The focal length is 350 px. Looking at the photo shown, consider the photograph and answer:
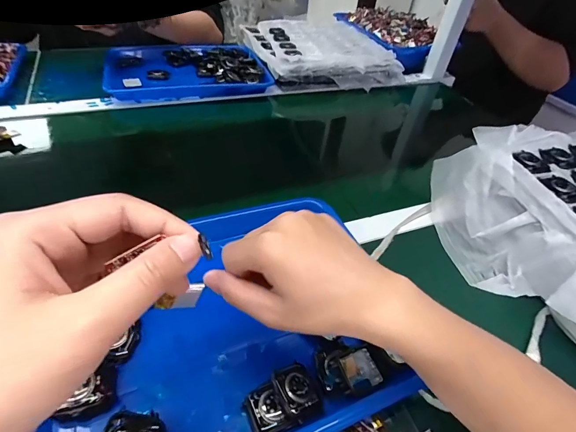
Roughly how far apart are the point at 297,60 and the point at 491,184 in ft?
1.570

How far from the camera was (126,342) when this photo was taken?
0.300 m

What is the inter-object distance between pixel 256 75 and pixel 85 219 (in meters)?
0.655

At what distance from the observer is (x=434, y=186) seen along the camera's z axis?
19.85 inches

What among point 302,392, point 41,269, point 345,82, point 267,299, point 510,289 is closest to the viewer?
point 41,269

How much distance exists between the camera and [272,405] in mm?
277

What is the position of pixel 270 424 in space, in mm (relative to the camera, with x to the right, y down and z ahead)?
(-13, 160, 269)

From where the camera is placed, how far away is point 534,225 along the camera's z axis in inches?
15.80

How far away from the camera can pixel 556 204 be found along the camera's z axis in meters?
0.378

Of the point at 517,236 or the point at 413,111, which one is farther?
the point at 413,111

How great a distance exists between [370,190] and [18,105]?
86.6 cm

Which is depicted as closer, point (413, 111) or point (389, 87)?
point (389, 87)

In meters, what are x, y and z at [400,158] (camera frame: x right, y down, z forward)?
(0.319, -0.162, 0.998)

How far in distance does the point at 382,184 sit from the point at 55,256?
992mm

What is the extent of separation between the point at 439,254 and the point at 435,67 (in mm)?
599

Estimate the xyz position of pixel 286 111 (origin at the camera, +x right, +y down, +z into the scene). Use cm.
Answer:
(-0.4, -23.7, 79.5)

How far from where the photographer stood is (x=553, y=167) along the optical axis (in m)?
0.427

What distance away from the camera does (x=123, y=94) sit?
2.150 feet

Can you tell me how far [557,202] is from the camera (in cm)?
37.9

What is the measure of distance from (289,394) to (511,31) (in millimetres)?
916

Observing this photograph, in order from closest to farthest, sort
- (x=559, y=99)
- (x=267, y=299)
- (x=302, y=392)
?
(x=267, y=299) < (x=302, y=392) < (x=559, y=99)

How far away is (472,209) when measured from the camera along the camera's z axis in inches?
17.45

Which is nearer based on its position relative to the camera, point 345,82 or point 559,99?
point 345,82
